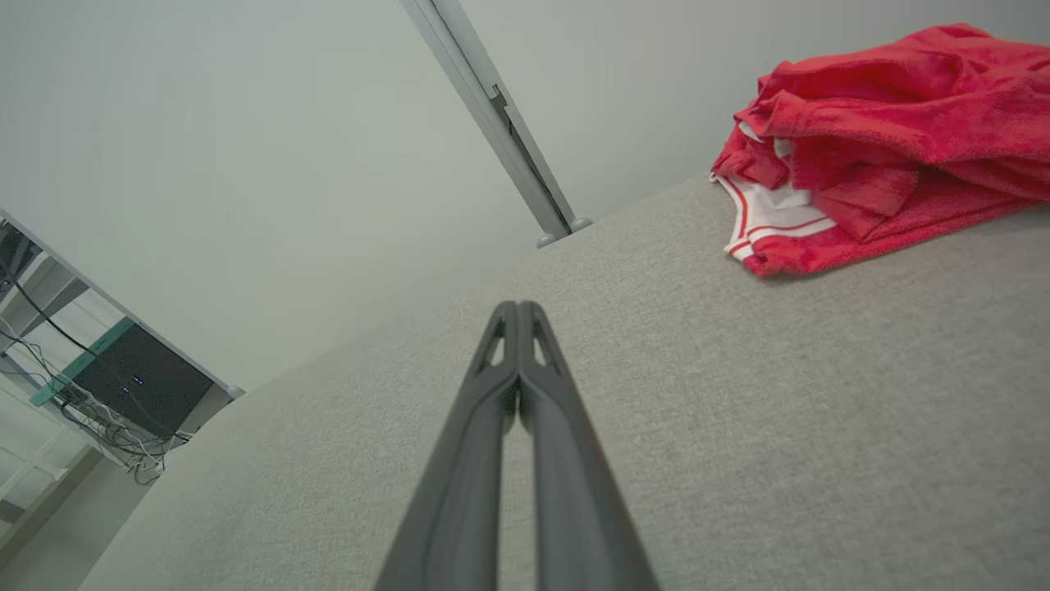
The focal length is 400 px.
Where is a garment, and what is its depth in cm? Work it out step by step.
Location: (878, 139)
Edges: (864, 50), (909, 245)
Span in pixels = √((909 − 864)² + (245 − 50)²) = 200 px
Actual span ≈ 10.3 cm
Depth = focal length × actual span ÷ span in pixels = 400 × 10.3 ÷ 200 = 20.6 cm
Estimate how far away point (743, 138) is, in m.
0.335
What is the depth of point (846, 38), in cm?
54.5
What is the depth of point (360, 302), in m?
0.888
